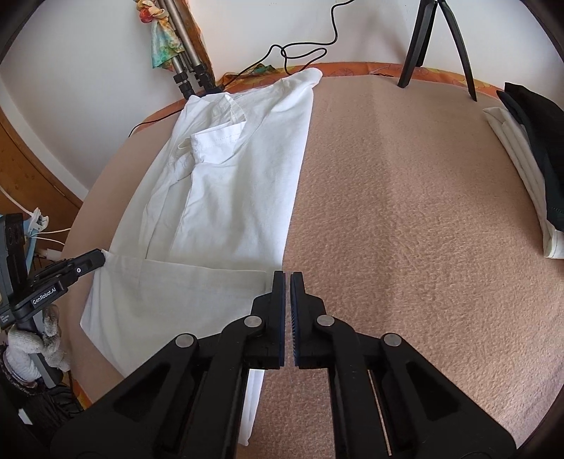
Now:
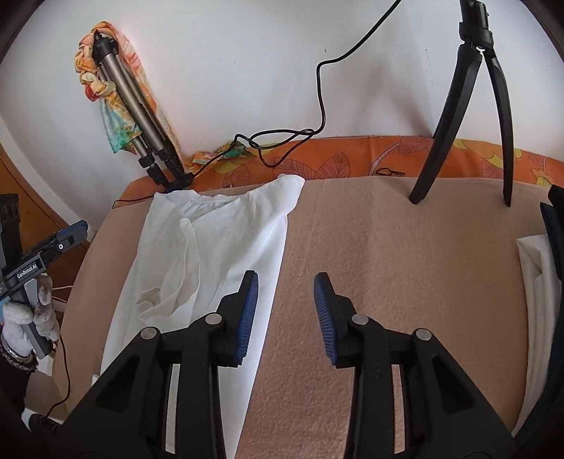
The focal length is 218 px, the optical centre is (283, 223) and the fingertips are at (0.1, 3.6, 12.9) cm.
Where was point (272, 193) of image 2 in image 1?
[301, 75]
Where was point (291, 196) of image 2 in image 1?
[315, 75]
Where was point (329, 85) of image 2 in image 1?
[339, 24]
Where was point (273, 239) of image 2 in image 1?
[302, 103]
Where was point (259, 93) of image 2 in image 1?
[287, 26]
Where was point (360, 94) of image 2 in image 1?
[360, 31]
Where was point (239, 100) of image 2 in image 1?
[270, 31]
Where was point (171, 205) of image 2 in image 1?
[205, 103]
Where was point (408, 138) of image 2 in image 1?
[395, 64]
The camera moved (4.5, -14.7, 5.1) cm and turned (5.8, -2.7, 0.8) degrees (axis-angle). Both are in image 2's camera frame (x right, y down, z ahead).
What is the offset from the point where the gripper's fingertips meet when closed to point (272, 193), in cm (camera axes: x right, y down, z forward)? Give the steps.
Same point in image 1: (301, 75)
Lens distortion: too large to triangulate
Depth ≈ 21.4 cm
Right of the camera = (x − centre x) × depth / focal length = (272 − 283) × 21.4 / 218 = -1.1 cm
Down from the camera = (y − centre y) × depth / focal length = (193 − 223) × 21.4 / 218 = -2.9 cm
From the fingertips = (right, down, depth) − fingertips = (-1.1, -2.9, 21.4) − (0.1, 3.6, 12.9) = (-1.2, -6.5, 8.5) cm
Between the fingers? no
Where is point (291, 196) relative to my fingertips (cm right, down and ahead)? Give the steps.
Same point in image 1: (315, 75)
Lens distortion: too large to triangulate
Depth ≈ 21.0 cm
Right of the camera = (x − centre x) × depth / focal length = (291 − 283) × 21.0 / 218 = 0.8 cm
Down from the camera = (y − centre y) × depth / focal length = (196 − 223) × 21.0 / 218 = -2.6 cm
From the fingertips = (right, down, depth) − fingertips = (0.8, -2.6, 21.0) − (0.1, 3.6, 12.9) = (0.7, -6.2, 8.1) cm
Between the fingers? no
